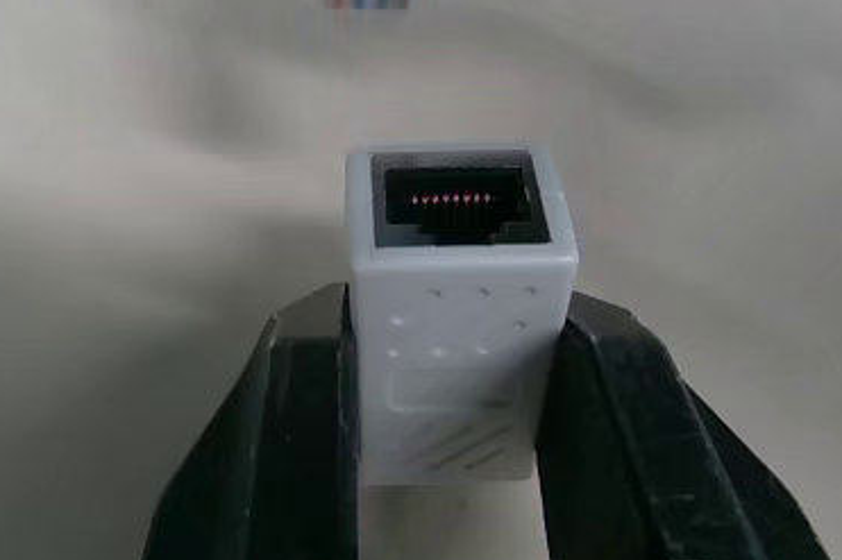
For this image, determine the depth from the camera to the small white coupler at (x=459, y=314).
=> Roughly 0.083m.
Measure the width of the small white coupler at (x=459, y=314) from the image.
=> Roughly 0.020m.
